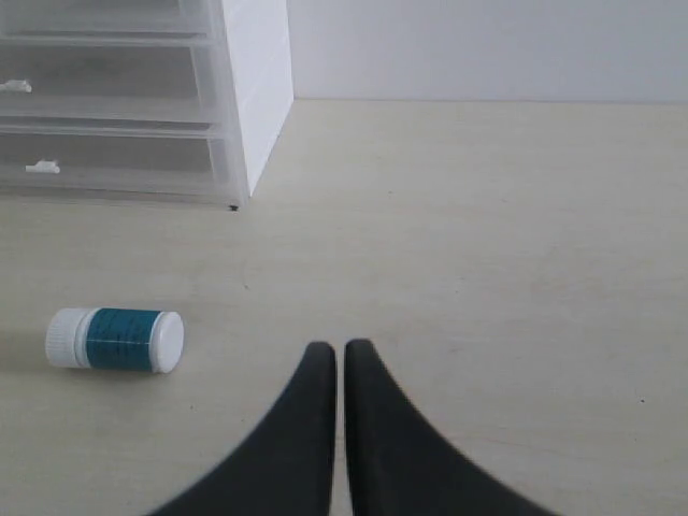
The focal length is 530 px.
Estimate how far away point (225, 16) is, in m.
0.390
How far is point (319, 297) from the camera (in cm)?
38.0
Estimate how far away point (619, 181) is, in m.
0.495
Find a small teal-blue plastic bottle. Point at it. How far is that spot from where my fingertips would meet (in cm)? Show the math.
Where the fingertips would meet: pixel (340, 376), depth ≈ 12.0 cm
Small teal-blue plastic bottle: pixel (114, 341), depth ≈ 31.0 cm
Ahead = object depth − fingertip depth = 31.0 − 12.0 = 19.0 cm
Right of the fingertips ≈ -13.2 cm
Down from the fingertips ≈ 2.9 cm
Total distance = √(ahead² + right² + down²) = √(19.0² + (-13.2)² + 2.9²) = 23.3 cm
